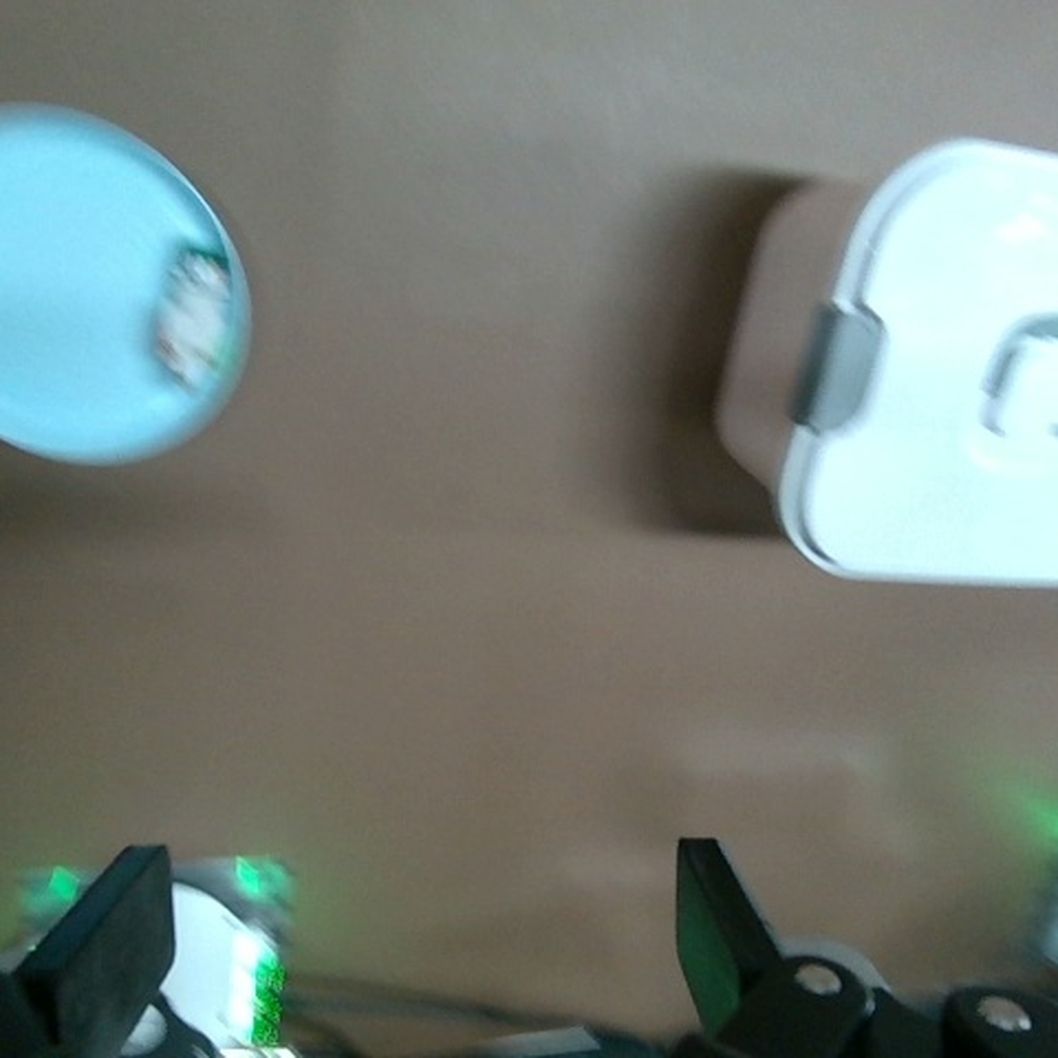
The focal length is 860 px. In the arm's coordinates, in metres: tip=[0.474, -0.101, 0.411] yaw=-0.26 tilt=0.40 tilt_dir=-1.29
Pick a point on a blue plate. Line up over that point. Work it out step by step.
Blue plate: pixel (27, 230)
Where the gripper would land: (320, 368)
Error right in the image: about -0.151 m
Error up in the image: about 0.090 m
Image right, in the arm's axes = (cos(yaw), sin(yaw)) = (cos(-0.26), sin(-0.26)) = (0.966, -0.257)
Image up, in the arm's axes = (-sin(yaw), cos(yaw)) = (0.257, 0.966)
Move = error right * image right + error up * image up = -0.151 * (0.966, -0.257) + 0.090 * (0.257, 0.966) = (-0.123, 0.126) m
Target = tip + move = (0.474, -0.101) + (-0.123, 0.126) = (0.351, 0.025) m
Distance to move = sqrt((-0.123)^2 + 0.126^2) = 0.176 m
Lined up before moving (within 0.02 m)? 0.176 >= 0.02, so no
